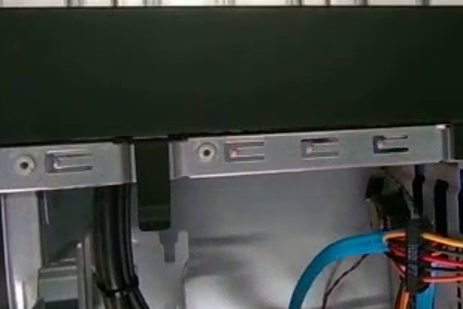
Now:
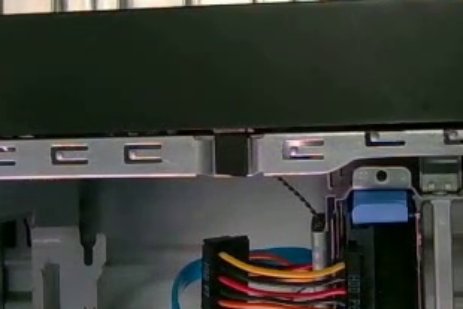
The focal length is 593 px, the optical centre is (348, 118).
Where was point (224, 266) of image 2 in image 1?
[428, 245]
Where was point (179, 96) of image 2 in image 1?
[431, 89]
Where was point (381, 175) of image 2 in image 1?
out of view
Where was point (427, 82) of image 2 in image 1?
out of view
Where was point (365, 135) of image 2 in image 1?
out of view
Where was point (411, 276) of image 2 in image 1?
out of view
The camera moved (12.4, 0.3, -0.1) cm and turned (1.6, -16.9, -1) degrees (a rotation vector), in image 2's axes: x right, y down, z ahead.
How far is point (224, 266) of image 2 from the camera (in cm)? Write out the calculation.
In image 1: (428, 245)
Lens distortion: small
With the camera's turn undone = (428, 245) rotated by (-1.6, 16.9, 1) degrees = (618, 278)
Parallax in x = 618 − 224 = 394 px
Pixels from centre = 618 − 348 = 270 px
Depth = (focal length × move right − pixels from centre × move ahead) ÷ parallax = (593 × 12.4 − 270 × (-0.1)) ÷ 394 = (7353.2 − (-27)) ÷ 394 = 7380.2 ÷ 394 = 18.7 cm
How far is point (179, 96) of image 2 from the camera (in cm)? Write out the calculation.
In image 1: (431, 89)
Lens distortion: small
With the camera's turn undone = (431, 89) rotated by (-1.6, 16.9, 1) degrees = (623, 107)
Parallax in x = 623 − 179 = 444 px
Pixels from centre = 623 − 348 = 275 px
Depth = (focal length × move right − pixels from centre × move ahead) ÷ parallax = (593 × 12.4 − 275 × (-0.1)) ÷ 444 = (7353.2 − (-27.5)) ÷ 444 = 7380.7 ÷ 444 = 16.6 cm
